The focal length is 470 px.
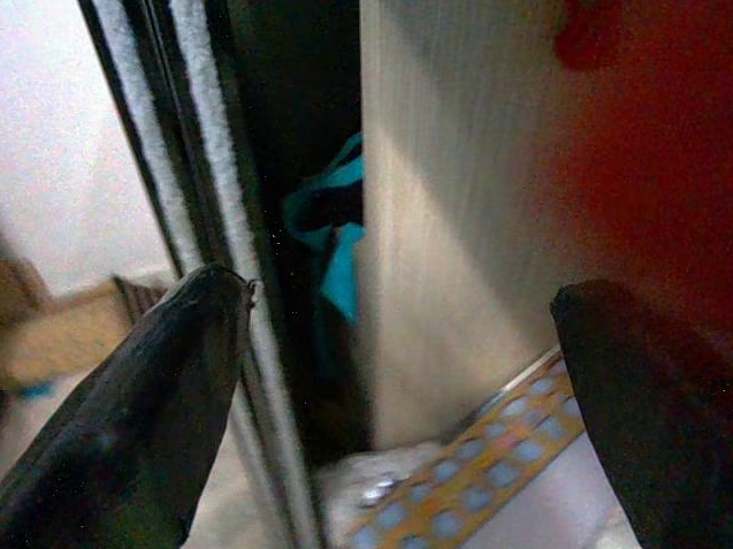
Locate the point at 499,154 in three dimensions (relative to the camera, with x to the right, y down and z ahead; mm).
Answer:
(104, -93, 362)

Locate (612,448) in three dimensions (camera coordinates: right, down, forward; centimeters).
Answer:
(4.3, 3.0, 8.0)

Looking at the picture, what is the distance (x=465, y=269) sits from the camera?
422 mm

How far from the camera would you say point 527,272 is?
461 mm

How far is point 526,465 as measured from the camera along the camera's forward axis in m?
0.453

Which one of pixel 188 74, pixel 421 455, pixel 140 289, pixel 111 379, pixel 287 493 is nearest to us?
pixel 111 379

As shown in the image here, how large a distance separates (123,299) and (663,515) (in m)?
1.198

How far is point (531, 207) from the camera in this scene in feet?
1.349

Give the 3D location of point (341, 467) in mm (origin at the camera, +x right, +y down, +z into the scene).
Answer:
(-29, 219, 529)

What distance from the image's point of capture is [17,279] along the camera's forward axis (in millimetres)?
1038

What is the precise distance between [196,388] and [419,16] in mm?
273

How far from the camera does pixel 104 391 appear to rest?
6.0 centimetres

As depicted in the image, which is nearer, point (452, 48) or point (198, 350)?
point (198, 350)

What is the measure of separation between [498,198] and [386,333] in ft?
0.510

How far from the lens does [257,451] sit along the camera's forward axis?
39.5 centimetres

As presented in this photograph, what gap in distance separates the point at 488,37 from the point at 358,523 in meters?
0.462

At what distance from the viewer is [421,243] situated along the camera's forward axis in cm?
38.3

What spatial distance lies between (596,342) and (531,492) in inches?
15.87

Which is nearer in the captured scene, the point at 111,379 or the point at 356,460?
the point at 111,379

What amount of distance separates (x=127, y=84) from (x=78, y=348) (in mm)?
931

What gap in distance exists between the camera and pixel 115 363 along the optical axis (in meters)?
0.065

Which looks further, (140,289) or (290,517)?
(140,289)

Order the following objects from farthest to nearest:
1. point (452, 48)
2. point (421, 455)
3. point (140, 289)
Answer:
point (140, 289) > point (421, 455) > point (452, 48)
